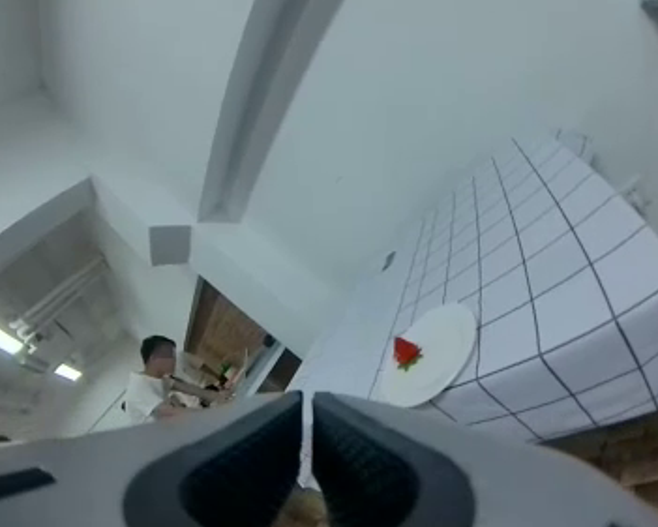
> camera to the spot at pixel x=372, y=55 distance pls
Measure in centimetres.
59.7 centimetres
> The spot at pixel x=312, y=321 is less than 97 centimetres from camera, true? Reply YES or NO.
NO
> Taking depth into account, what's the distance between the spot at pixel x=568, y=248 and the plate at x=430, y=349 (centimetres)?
19.0 centimetres
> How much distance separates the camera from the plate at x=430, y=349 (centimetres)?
33.5 centimetres
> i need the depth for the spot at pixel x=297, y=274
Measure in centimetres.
128.2 centimetres
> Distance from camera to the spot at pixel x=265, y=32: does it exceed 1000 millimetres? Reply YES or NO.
NO
